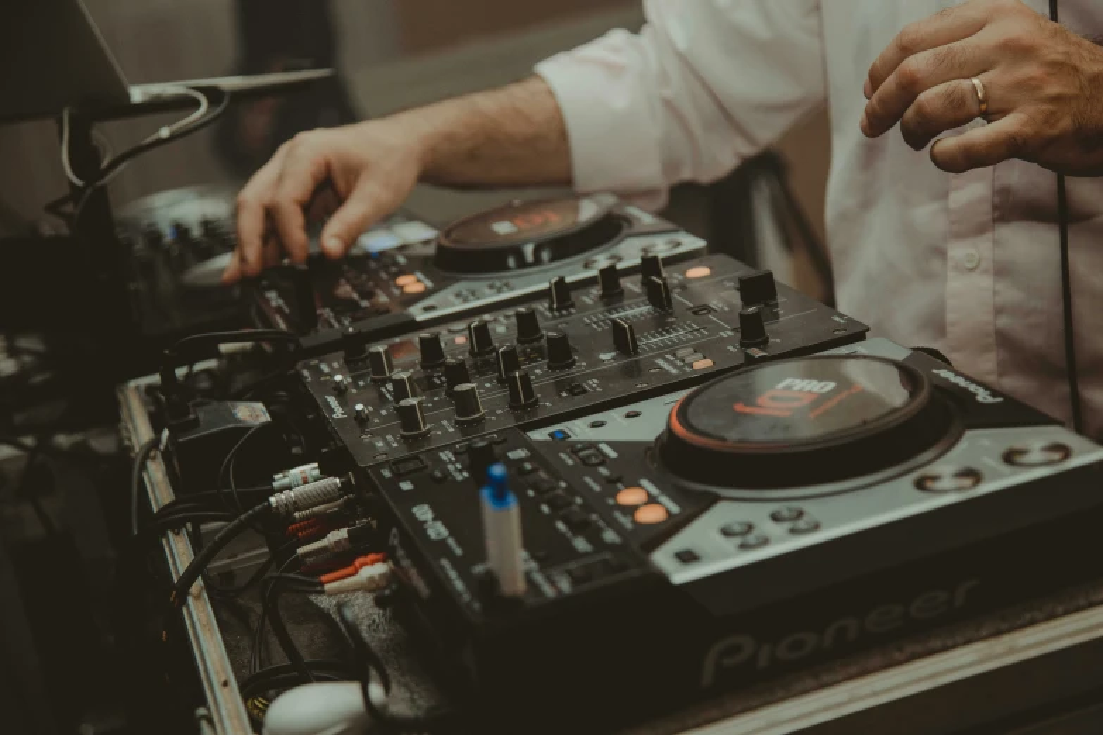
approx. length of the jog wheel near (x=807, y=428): 0.144 metres
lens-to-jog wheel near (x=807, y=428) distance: 0.921 metres
